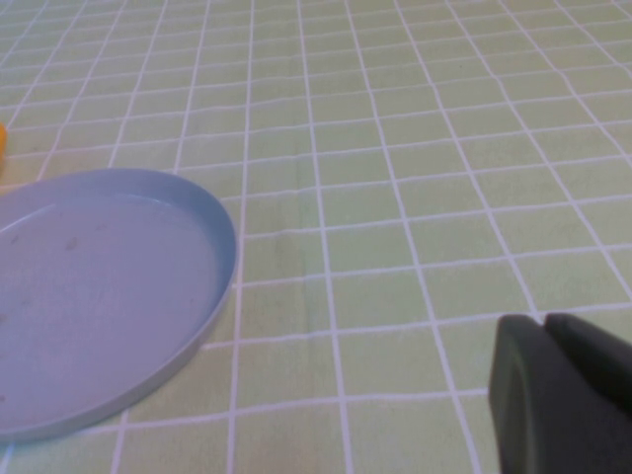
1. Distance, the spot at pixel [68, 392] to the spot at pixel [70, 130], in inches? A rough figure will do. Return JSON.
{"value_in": 10}
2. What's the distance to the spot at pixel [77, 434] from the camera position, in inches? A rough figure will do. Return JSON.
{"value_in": 11}
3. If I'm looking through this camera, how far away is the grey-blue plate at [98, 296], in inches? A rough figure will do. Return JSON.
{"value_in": 13}
